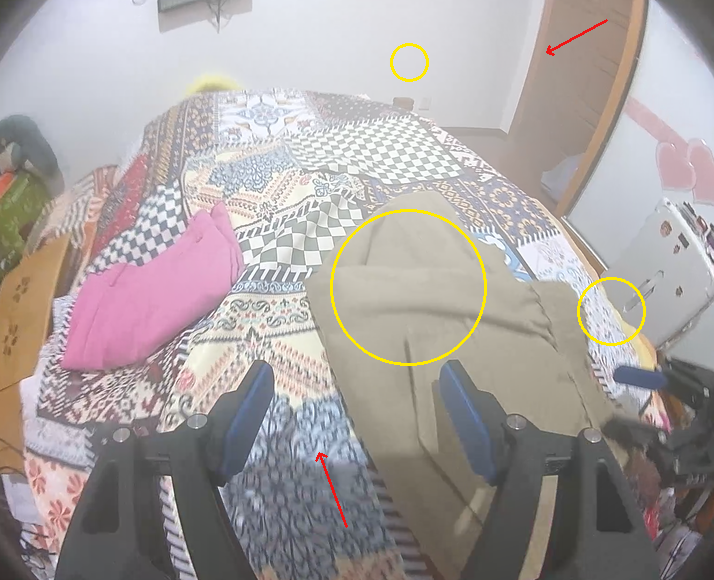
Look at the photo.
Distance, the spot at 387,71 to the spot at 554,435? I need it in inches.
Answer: around 68 inches
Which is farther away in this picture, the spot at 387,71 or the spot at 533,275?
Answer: the spot at 387,71
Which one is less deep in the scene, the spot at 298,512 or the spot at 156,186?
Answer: the spot at 298,512
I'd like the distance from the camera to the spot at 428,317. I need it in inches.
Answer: around 7 inches
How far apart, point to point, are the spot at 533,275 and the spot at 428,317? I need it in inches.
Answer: around 8 inches
